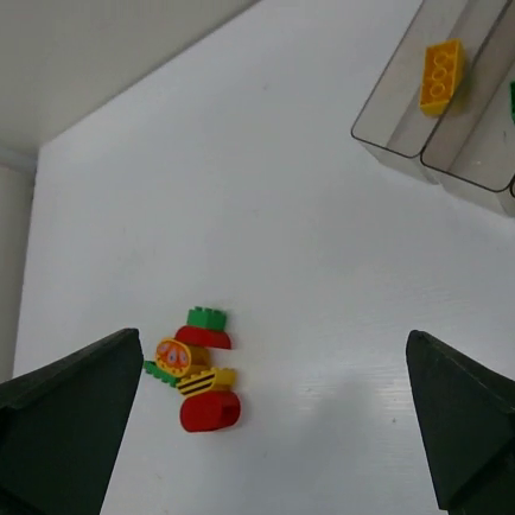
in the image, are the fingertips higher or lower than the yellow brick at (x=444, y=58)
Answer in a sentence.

The fingertips are lower in the image.

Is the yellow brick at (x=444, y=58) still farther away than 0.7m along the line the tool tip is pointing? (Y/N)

N

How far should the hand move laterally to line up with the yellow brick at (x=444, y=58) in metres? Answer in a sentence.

The sideways correction needed to align the end effector with the yellow brick at (x=444, y=58) is 0.147m to the right.

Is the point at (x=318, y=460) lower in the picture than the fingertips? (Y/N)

Y.

